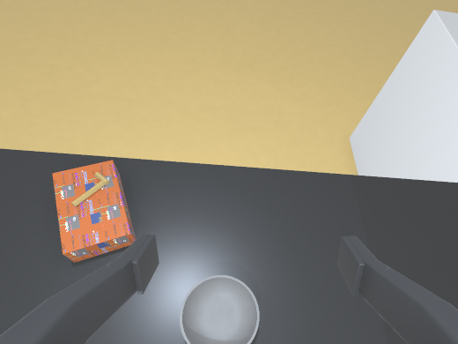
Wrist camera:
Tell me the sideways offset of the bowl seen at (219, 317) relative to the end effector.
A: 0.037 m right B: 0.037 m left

B

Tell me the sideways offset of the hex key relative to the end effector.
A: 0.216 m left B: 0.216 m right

A

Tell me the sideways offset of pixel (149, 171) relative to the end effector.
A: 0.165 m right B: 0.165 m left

B

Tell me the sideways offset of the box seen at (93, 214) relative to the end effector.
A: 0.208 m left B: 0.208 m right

A

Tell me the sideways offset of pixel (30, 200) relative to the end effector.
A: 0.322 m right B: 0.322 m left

B

